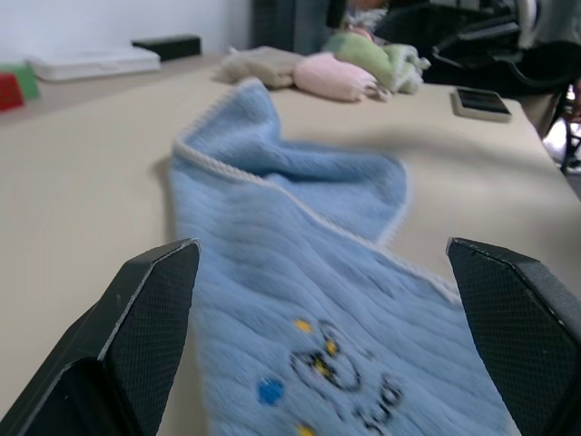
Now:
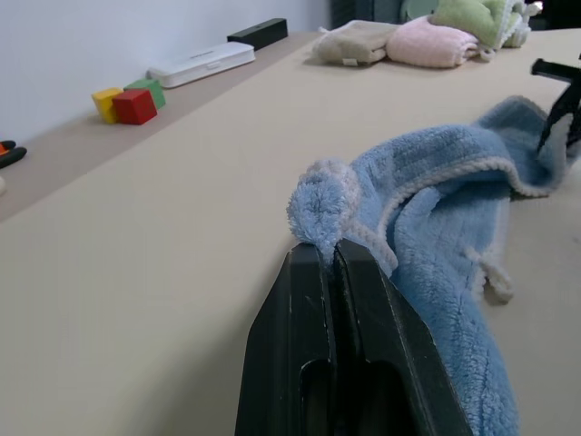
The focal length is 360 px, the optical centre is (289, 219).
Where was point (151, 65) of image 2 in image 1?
[32, 54]
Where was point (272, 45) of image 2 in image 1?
[182, 60]
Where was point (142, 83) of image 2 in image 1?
[10, 67]
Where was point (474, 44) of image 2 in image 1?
[373, 84]
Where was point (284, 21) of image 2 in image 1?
[198, 39]
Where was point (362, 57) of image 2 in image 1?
[269, 80]
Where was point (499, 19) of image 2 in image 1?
[395, 65]
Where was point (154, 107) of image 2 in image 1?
[20, 96]
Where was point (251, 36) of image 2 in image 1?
[159, 46]
